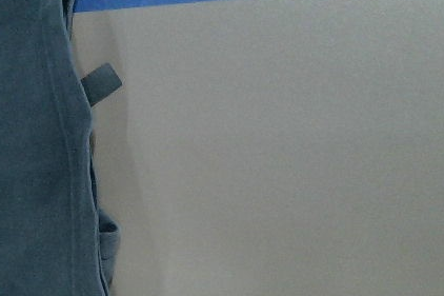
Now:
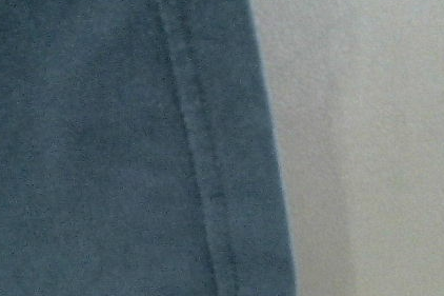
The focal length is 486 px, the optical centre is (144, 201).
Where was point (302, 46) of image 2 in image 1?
out of view
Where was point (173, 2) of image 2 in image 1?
out of view
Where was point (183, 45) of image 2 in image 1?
out of view
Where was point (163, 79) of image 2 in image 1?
out of view
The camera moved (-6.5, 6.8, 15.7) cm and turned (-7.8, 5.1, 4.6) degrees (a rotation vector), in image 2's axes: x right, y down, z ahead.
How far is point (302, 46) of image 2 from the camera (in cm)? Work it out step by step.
Match in image 1: out of view, so can't triangulate
Estimated depth ~ 12.4 cm
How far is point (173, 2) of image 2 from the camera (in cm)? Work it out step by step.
Match in image 1: out of view, so can't triangulate
Estimated depth ~ 11.8 cm
